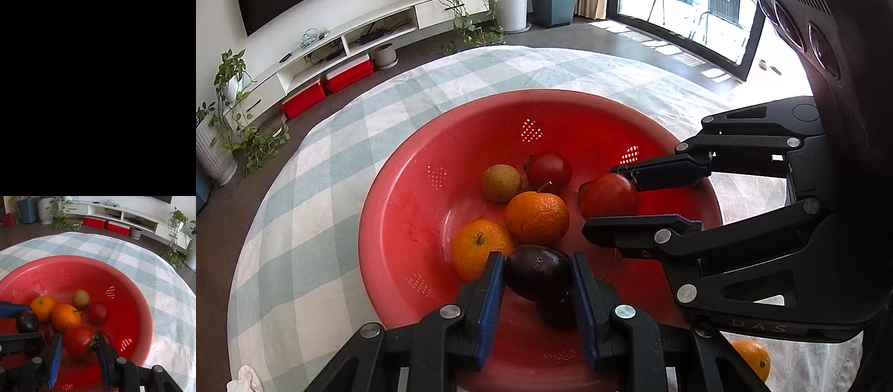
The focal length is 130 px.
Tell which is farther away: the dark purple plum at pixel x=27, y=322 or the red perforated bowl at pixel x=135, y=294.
the red perforated bowl
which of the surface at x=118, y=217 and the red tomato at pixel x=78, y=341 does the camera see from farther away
the surface at x=118, y=217
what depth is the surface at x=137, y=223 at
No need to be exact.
63 inches
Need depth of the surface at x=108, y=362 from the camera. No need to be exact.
3 inches
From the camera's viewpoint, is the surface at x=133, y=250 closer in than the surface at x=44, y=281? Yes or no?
no
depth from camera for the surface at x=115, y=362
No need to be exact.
3 inches
